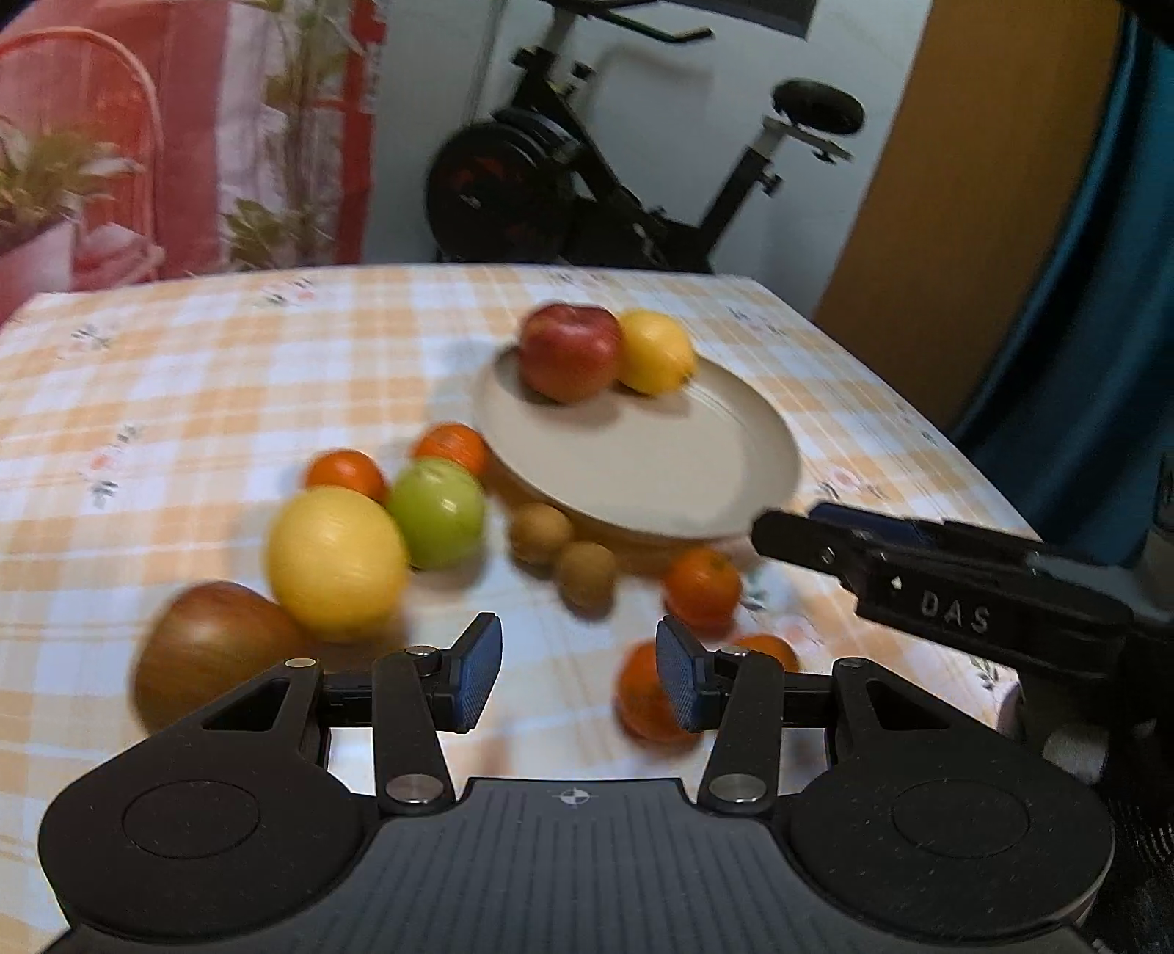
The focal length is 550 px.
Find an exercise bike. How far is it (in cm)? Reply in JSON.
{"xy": [523, 187], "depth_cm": 119.0}
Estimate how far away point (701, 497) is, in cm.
30.1
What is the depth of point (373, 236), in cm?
135.1
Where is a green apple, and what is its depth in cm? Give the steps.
Position in the image: (434, 501)
Opposite edges: (418, 460), (461, 559)
Span in the image = sqrt((461 - 418)^2 + (559 - 460)^2) = 108 px
True span: about 4.4 cm
Depth = focal length * true span / span in the image = 550 * 4.4 / 108 = 22.4 cm
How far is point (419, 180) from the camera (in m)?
1.360
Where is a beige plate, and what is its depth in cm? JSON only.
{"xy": [687, 465], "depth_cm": 31.9}
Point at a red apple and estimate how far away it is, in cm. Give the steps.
Position in the image: (569, 346)
Opposite edges: (519, 353), (621, 353)
Span in the image = 621 - 519 = 102 px
True span: about 5.8 cm
Depth = focal length * true span / span in the image = 550 * 5.8 / 102 = 31.3 cm
